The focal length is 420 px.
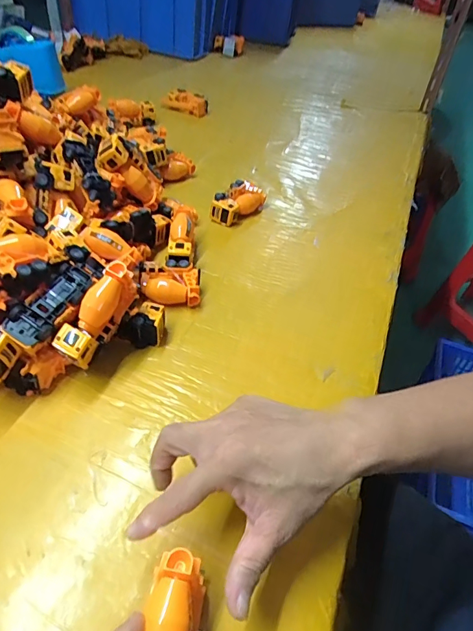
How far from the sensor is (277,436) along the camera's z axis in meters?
0.303

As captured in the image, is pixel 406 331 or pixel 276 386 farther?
pixel 406 331

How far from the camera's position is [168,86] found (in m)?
1.474

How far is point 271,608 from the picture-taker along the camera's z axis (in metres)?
0.305

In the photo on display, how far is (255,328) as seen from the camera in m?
0.520

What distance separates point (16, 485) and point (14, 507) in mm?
19

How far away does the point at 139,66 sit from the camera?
142.2 centimetres

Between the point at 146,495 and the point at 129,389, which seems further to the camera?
the point at 129,389

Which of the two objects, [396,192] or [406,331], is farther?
[406,331]

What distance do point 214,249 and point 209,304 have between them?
0.427 ft

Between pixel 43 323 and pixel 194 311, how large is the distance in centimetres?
18.5

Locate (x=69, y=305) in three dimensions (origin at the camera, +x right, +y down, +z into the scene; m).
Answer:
(-0.166, -0.010, 0.417)

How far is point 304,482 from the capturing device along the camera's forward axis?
288 millimetres

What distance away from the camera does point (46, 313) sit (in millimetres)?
405

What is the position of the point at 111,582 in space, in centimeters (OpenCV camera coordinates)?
(-9.3, 19.9, 31.4)

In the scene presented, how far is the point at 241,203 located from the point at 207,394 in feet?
1.238

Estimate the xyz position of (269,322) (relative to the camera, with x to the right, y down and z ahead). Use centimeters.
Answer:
(4.1, 0.9, 52.8)

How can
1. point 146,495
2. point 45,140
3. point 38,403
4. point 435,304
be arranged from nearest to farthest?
1. point 146,495
2. point 38,403
3. point 45,140
4. point 435,304

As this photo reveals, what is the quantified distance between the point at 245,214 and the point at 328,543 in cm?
51.6

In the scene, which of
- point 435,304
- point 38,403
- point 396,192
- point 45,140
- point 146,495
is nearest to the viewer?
point 146,495

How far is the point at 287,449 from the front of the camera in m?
0.296

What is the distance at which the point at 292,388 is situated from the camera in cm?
45.8

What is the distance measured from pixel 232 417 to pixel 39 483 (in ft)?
0.609
